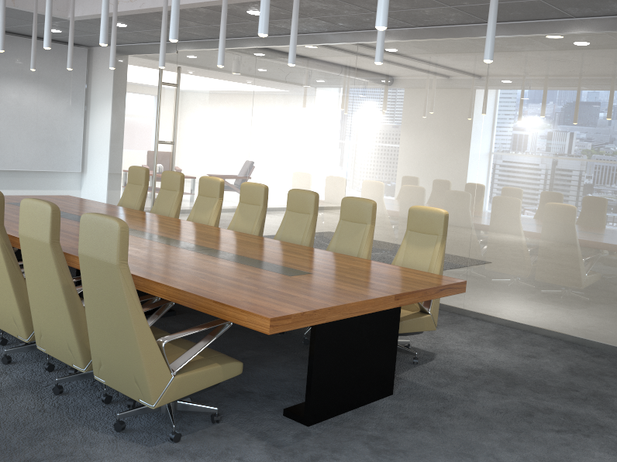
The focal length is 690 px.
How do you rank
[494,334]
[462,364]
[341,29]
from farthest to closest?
[341,29] > [494,334] > [462,364]

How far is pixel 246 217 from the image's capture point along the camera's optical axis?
27.0 ft

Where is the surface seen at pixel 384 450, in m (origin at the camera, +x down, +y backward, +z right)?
(1.41, -4.48, 0.49)

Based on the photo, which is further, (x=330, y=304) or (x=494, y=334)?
(x=494, y=334)

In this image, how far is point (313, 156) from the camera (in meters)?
9.90

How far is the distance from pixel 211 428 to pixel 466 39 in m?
5.68

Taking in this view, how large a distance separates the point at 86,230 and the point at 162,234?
9.06 ft

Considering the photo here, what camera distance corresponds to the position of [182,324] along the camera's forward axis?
23.0 feet

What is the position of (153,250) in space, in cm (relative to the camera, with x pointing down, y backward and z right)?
(17, -598, -134)

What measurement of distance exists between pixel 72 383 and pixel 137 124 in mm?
8331

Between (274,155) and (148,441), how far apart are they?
21.6ft

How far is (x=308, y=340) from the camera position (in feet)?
21.8

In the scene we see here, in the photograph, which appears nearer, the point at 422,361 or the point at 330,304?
the point at 330,304

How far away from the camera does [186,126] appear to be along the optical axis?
11.8m

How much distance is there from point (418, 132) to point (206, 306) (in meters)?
5.05

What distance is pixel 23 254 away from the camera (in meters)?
4.78

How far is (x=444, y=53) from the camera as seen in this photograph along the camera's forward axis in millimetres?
8385

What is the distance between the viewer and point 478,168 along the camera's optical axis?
815cm

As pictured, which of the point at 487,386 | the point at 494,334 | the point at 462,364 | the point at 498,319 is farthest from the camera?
the point at 498,319

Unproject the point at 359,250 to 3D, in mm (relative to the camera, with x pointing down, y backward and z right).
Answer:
(198, -7056, 522)

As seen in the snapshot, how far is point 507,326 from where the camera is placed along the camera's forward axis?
798cm

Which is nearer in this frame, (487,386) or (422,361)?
(487,386)

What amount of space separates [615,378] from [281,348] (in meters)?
3.11
